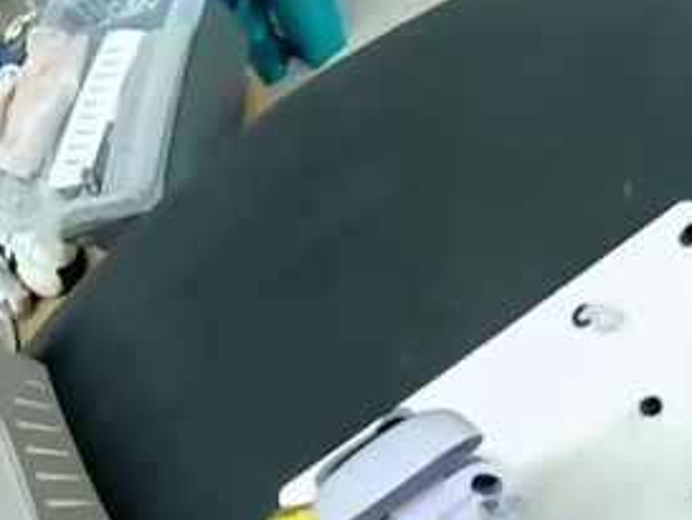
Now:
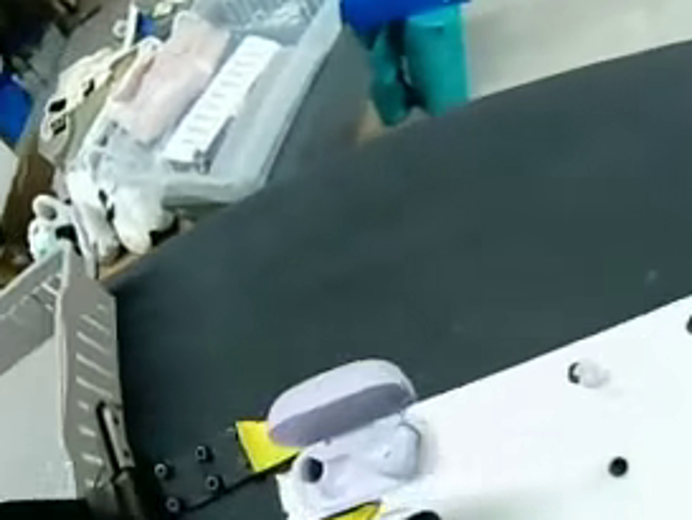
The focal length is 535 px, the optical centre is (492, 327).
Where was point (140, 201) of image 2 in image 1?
[38, 242]
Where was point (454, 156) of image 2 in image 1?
[376, 104]
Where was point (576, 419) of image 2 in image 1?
[595, 364]
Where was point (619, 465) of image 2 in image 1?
[651, 404]
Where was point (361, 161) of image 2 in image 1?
[266, 140]
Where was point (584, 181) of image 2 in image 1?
[528, 103]
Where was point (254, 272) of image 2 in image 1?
[186, 293]
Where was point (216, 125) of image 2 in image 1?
[97, 136]
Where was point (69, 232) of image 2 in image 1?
out of view
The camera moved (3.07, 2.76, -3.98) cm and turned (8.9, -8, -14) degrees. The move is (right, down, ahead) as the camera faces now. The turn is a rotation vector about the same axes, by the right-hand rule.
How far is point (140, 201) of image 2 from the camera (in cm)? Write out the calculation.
Match in image 1: (38, 242)
Lens distortion: too large to triangulate
Depth ~ 68.0 cm
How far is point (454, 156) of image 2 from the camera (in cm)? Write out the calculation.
Match in image 1: (376, 104)
Lens distortion: too large to triangulate
Depth ~ 40.0 cm
